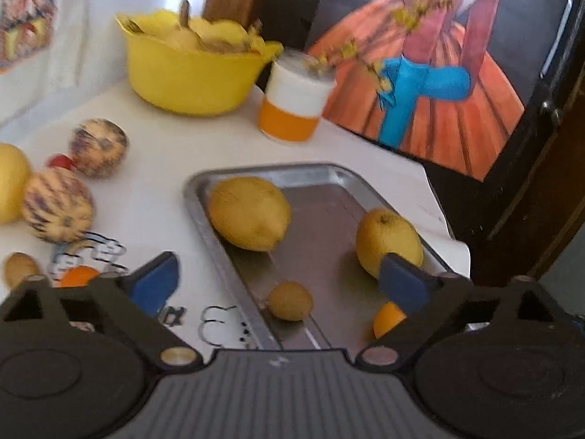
The small kiwi seen at [19, 269] is placed, relative to the brown kiwi seen at [290, 301], to the left in this shot.
The horizontal direction the yellow bowl seen at [188, 74] must move in the image to reach the white-orange cup is right.
If the metal tray seen at [202, 218] were picked up and set down at the brown kiwi seen at [290, 301], it would have traveled across the image to the right.
The way the brown kiwi seen at [290, 301] must go, vertically in the frame, to land at the metal tray seen at [202, 218] is up.
Moving the metal tray seen at [202, 218] over to the orange seen at [77, 276] requires a horizontal shift in the frame to the left.
Pushing the metal tray seen at [202, 218] to the orange seen at [77, 276] moves it, in depth from the camera, closer
